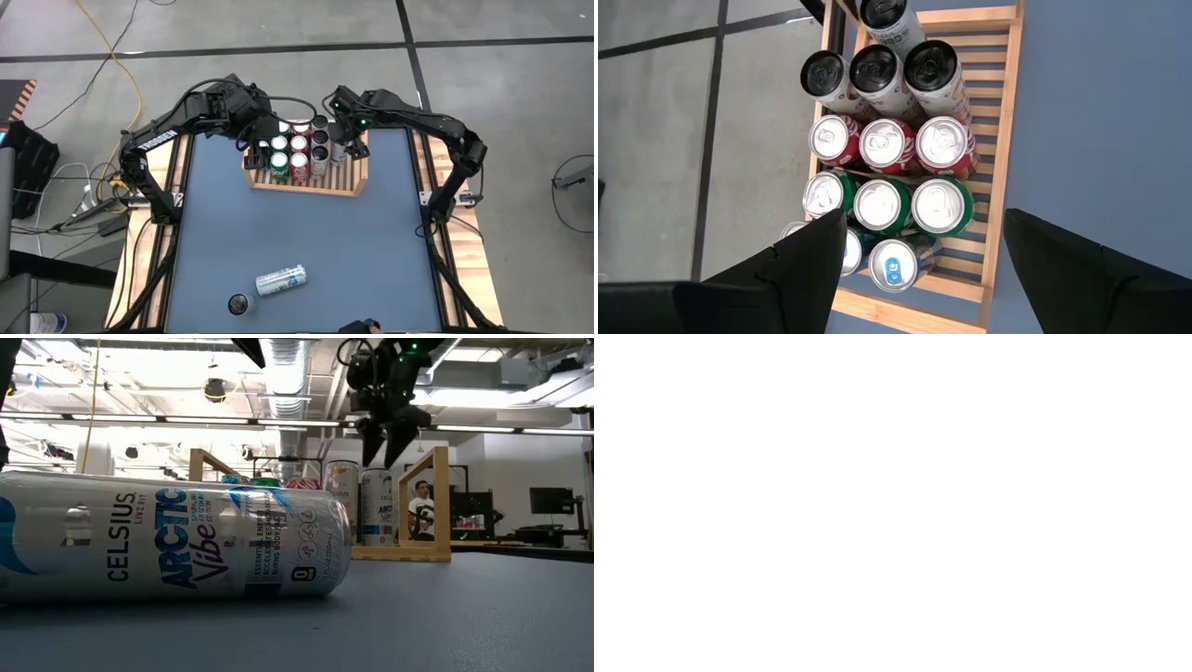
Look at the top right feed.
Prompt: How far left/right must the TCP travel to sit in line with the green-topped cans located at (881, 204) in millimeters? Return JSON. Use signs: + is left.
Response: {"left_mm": 28}

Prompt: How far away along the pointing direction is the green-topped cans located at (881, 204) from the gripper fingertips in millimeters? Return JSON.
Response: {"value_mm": 190}

